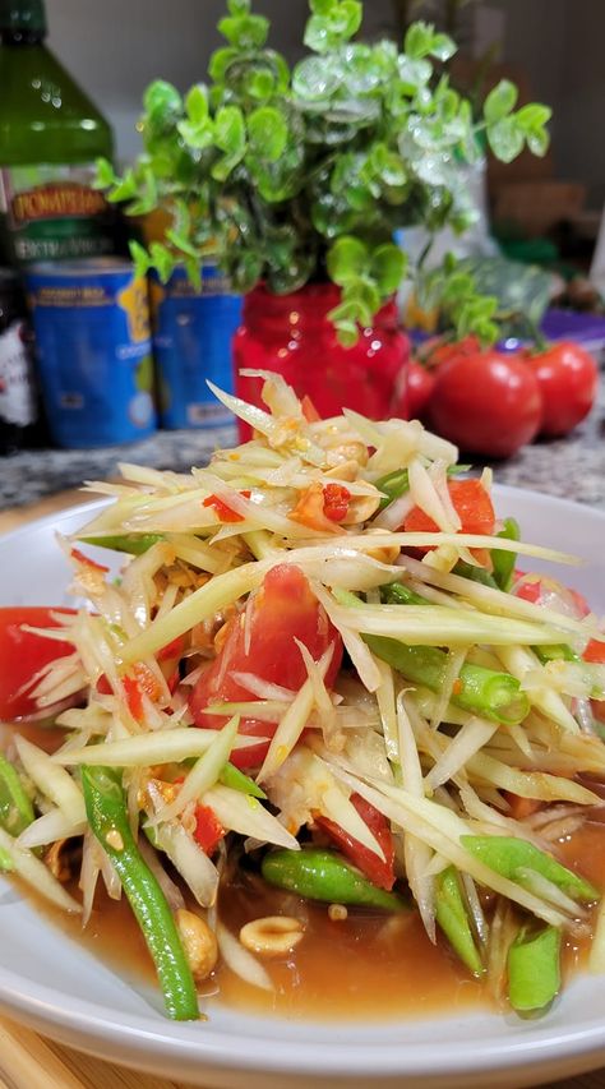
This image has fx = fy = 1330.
What's farther from the viewpoint: the spot at pixel (x=392, y=887) or the red ceramic vase located at (x=322, y=354)? Answer in JSON. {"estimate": "red ceramic vase located at (x=322, y=354)"}
Give me the depth of the whole red tomato located at (x=486, y=404). Measure in centimetres. Answer in JSON. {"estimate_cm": 69.6}
how far the red ceramic vase located at (x=322, y=354) from the whole red tomato located at (x=486, y=404)
Measure in centimetres. Answer in JSON. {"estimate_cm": 12.2}
Length of the straight line joining the blue can located at (x=93, y=351) and the spot at pixel (x=369, y=272) (centimetres)? Answer in JSON. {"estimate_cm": 18.5}
I want to know how far the blue can located at (x=93, y=351) is from the camera. Measure in centimetres. Answer in JSON. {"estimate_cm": 70.8}
Would you say the spot at pixel (x=294, y=300) or the spot at pixel (x=331, y=638) is farther from the camera? Answer in JSON. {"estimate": "spot at pixel (x=294, y=300)"}
Let me know whether the spot at pixel (x=369, y=272) is farther from the camera than 100 cm. Answer in JSON. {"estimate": false}
Could you tell me how far apart the spot at pixel (x=331, y=638) and the spot at pixel (x=392, y=887) really are (centimetres)? Answer in JSON. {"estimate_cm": 7.3}
